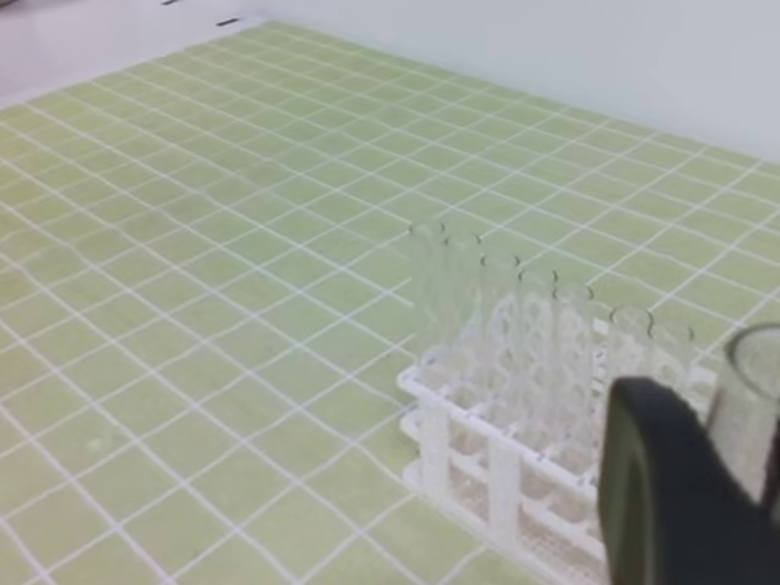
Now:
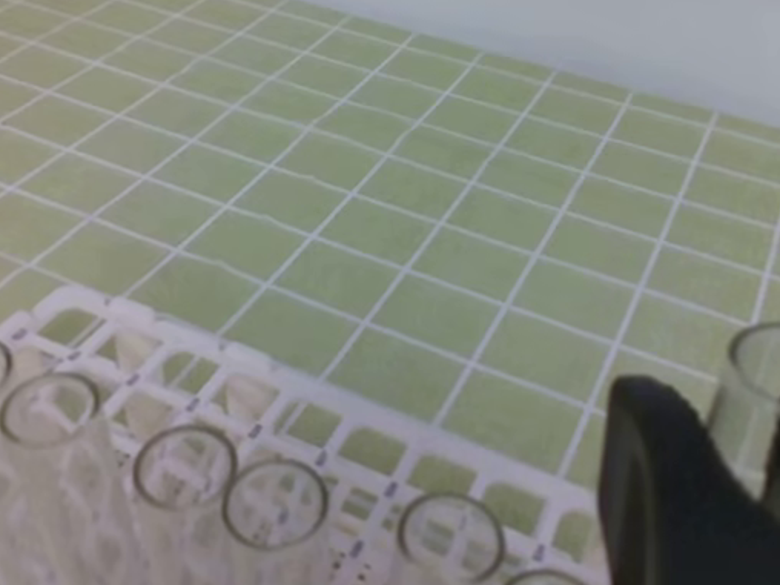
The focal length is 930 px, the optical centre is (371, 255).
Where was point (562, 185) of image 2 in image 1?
out of view
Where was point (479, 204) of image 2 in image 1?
out of view
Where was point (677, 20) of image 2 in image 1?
out of view
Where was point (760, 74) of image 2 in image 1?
out of view
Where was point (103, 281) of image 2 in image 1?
hidden
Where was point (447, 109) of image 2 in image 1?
out of view
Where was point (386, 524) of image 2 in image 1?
hidden
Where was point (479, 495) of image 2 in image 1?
out of view
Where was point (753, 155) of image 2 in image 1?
out of view
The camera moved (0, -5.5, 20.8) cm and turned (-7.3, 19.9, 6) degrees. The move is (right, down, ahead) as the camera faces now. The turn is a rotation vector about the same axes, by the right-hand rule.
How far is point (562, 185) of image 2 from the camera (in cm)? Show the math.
In image 1: out of view, so can't triangulate
Depth by eye ~ 48.2 cm
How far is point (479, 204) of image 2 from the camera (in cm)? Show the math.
In image 1: out of view, so can't triangulate
Depth by eye ~ 46.3 cm
